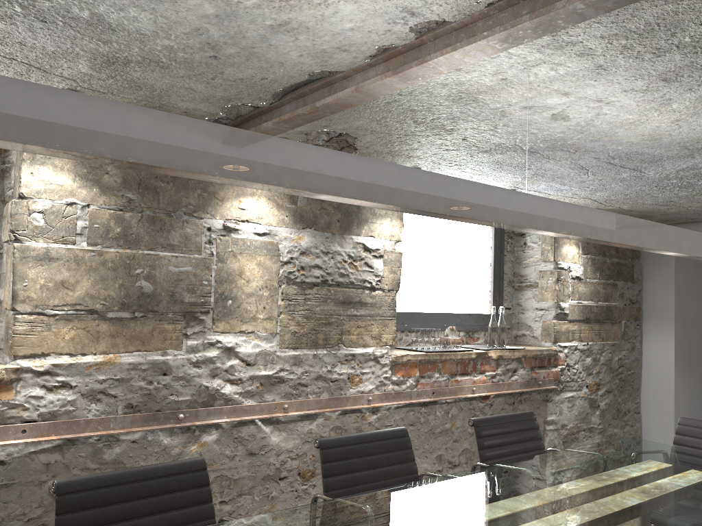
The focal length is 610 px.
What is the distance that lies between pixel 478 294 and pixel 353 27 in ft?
10.7

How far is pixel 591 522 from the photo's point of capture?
6.23 ft

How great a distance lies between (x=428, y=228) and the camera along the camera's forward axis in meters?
4.38

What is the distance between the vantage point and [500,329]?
4.33 meters

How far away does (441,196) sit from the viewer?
1.70 m

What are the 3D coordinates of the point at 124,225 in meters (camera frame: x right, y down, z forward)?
(-0.99, -0.16, 2.67)

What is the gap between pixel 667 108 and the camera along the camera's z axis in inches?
91.4

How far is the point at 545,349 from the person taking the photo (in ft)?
14.8

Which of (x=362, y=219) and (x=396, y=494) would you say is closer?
(x=396, y=494)

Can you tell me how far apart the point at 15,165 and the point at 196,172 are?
65.3 inches

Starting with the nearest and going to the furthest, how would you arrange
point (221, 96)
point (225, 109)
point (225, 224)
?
point (221, 96) < point (225, 109) < point (225, 224)

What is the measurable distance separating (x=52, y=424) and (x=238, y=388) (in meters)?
0.84

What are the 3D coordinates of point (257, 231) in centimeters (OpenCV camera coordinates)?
(-47, -16, 307)

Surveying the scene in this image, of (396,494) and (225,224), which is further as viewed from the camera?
(225,224)

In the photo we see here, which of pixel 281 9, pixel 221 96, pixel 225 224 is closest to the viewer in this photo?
pixel 281 9

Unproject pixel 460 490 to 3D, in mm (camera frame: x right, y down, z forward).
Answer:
(392, 817, 2180)

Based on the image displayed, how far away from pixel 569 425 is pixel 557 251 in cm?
135

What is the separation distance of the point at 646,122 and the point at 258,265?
1.87m

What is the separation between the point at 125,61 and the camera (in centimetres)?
204

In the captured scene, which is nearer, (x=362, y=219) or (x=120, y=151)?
(x=120, y=151)

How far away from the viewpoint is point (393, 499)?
6.74ft

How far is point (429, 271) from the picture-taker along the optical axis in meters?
4.38

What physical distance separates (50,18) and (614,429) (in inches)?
198
